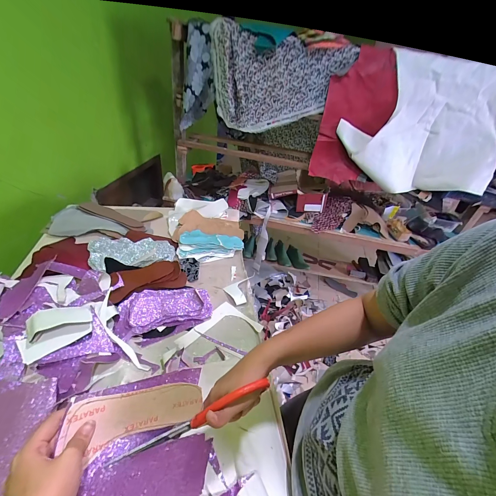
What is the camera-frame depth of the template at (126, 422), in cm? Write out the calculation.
Edges: (54, 453), (201, 388)
Real size parallel to the image plane ≈ 19.5 cm
Size in the image = sqrt((201 - 54)^2 + (453 - 388)^2) = 161 px
Focal length ≈ 250 px
Depth = focal length * real size / size in the image = 250 * 19.5 / 161 = 30.3 cm
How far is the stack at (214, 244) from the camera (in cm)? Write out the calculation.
Edges: (178, 242), (242, 250)
Real size parallel to the image plane ≈ 20.5 cm
Size in the image = sqrt((242 - 178)^2 + (250 - 242)^2) = 64 px
Depth = focal length * real size / size in the image = 250 * 20.5 / 64 = 80.1 cm
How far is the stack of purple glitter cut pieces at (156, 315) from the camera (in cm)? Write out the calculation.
Edges: (114, 322), (210, 299)
Real size parallel to the image plane ≈ 23.3 cm
Size in the image = sqrt((210 - 114)^2 + (322 - 299)^2) = 99 px
Depth = focal length * real size / size in the image = 250 * 23.3 / 99 = 58.8 cm
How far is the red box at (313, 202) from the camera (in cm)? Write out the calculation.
Edges: (296, 202), (325, 202)
Real size parallel to the image plane ≈ 14.3 cm
Size in the image = 325 - 296 = 29 px
Depth = focal length * real size / size in the image = 250 * 14.3 / 29 = 123.3 cm
